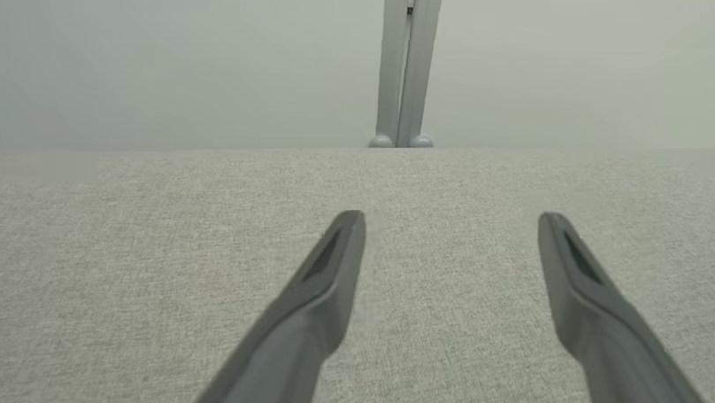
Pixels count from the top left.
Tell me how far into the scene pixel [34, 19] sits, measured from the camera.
22.3 inches.
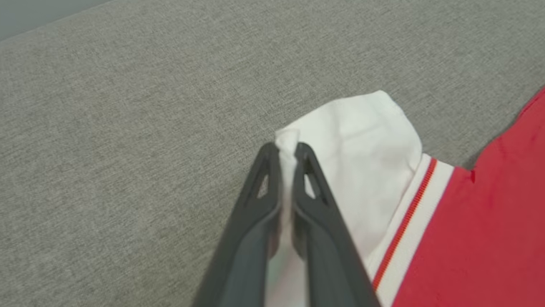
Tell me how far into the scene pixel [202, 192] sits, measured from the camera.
6.6 inches.
